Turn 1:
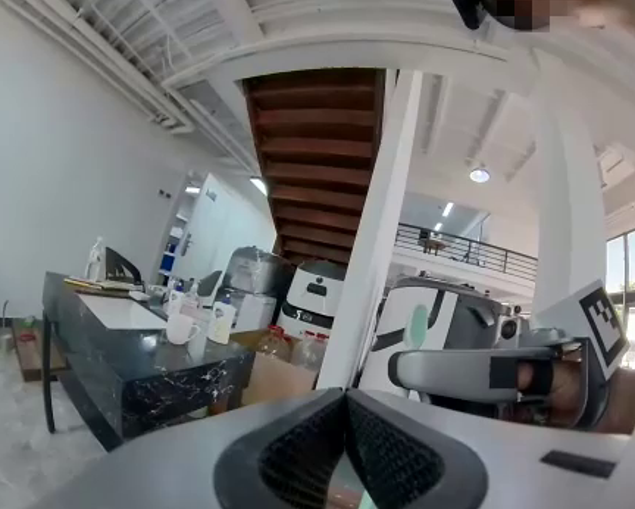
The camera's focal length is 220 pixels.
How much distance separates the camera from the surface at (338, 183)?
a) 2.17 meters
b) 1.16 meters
a) 2.17 meters
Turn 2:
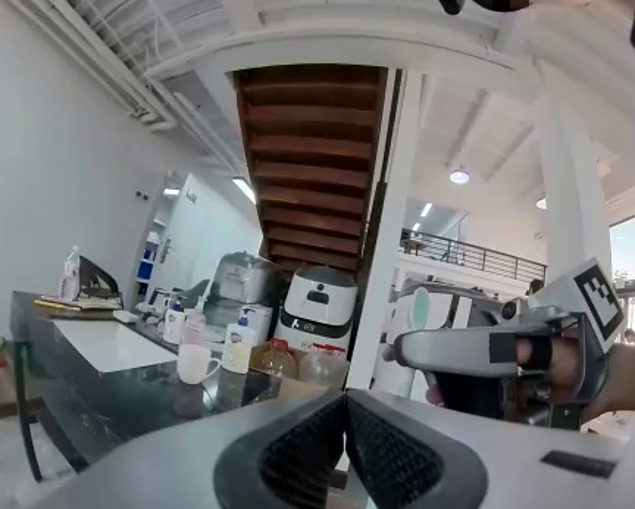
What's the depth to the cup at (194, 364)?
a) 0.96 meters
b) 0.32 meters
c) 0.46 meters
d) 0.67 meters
c) 0.46 meters
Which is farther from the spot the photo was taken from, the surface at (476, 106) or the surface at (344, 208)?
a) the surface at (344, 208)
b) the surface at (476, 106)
b) the surface at (476, 106)
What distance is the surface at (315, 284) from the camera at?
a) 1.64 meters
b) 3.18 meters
a) 1.64 meters
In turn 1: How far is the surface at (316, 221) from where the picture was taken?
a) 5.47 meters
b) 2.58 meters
b) 2.58 meters
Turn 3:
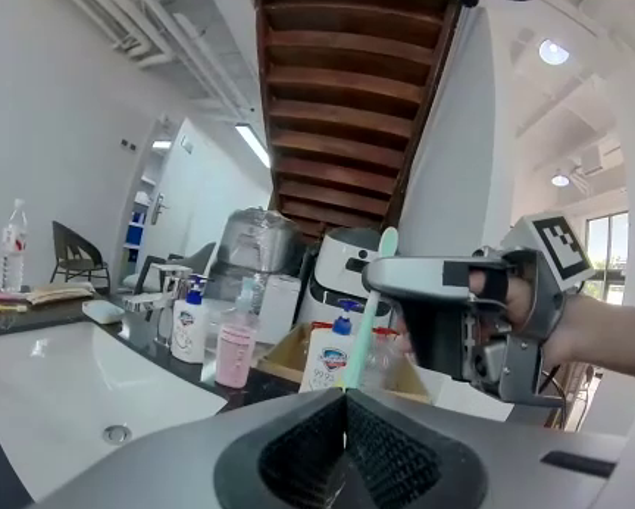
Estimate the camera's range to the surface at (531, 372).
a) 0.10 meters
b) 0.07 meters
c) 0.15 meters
a) 0.10 meters
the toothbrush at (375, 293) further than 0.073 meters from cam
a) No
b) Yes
b) Yes
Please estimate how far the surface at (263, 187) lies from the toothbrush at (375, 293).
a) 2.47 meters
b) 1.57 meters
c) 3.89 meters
c) 3.89 meters
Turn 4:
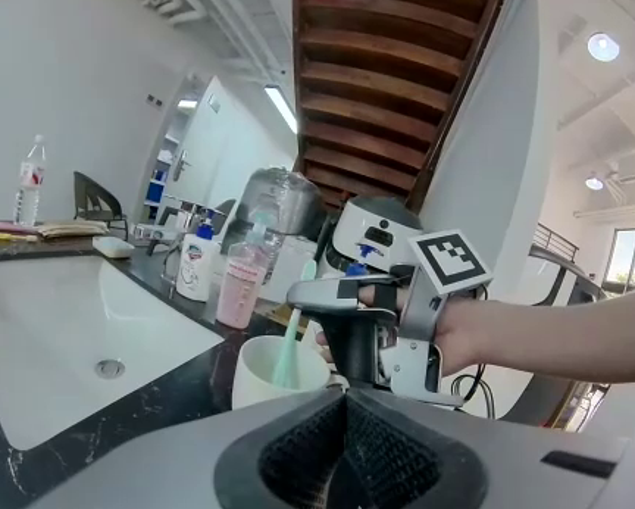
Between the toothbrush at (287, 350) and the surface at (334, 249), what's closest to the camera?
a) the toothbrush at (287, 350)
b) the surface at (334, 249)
a) the toothbrush at (287, 350)
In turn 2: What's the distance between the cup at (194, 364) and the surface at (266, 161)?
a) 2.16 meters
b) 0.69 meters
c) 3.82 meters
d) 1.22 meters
a) 2.16 meters
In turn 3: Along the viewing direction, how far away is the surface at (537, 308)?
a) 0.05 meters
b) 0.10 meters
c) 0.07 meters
b) 0.10 meters
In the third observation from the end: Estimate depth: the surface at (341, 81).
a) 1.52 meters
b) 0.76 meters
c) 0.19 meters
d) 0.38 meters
a) 1.52 meters
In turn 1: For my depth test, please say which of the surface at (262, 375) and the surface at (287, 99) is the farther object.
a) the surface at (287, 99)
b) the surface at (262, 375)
a) the surface at (287, 99)
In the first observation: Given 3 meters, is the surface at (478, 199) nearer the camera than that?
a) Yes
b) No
b) No
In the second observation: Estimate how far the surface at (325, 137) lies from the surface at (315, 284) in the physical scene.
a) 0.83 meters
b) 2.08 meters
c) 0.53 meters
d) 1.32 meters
d) 1.32 meters
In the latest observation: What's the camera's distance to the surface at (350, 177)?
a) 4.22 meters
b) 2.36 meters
b) 2.36 meters
